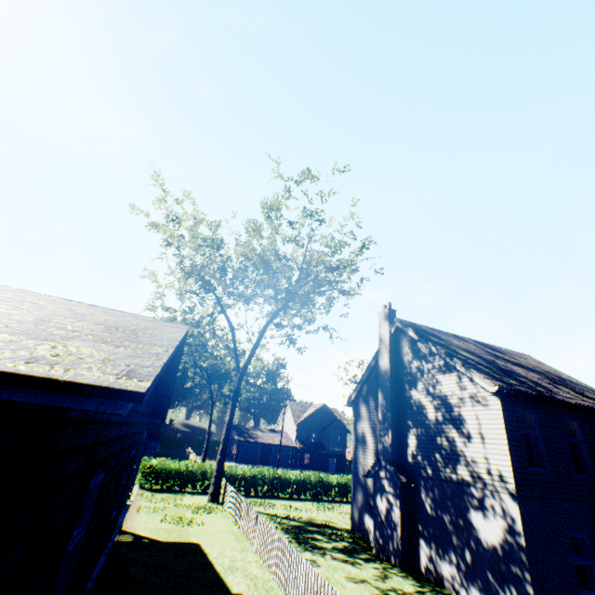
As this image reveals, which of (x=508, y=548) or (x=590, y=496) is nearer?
(x=508, y=548)

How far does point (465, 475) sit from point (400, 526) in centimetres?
405

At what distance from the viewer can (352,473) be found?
59.4ft

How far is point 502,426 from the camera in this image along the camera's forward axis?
10.7m

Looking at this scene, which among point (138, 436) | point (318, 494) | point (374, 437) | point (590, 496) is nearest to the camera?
point (138, 436)

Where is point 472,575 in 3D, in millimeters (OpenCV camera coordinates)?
(6084, 9666, 10328)

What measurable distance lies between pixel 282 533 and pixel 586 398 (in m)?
15.9

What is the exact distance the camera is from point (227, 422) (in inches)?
859

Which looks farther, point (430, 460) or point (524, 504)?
point (430, 460)

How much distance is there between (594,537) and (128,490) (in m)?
16.9

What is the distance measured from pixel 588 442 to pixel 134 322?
55.5 ft

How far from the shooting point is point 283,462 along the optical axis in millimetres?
50312

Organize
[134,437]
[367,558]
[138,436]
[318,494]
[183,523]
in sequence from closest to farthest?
[134,437]
[138,436]
[367,558]
[183,523]
[318,494]

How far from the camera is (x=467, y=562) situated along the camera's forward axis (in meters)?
10.6

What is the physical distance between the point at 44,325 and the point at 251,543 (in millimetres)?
14578

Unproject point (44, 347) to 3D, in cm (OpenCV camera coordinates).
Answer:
(-164, 32, 192)

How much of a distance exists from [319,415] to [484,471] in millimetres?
47478

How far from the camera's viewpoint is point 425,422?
45.8 feet

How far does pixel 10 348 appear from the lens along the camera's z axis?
171 cm

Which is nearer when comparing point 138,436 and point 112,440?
point 112,440

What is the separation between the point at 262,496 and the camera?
23.7 metres

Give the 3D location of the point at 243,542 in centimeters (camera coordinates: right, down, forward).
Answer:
(-243, 1092, 1327)

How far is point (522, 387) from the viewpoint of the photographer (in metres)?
11.8
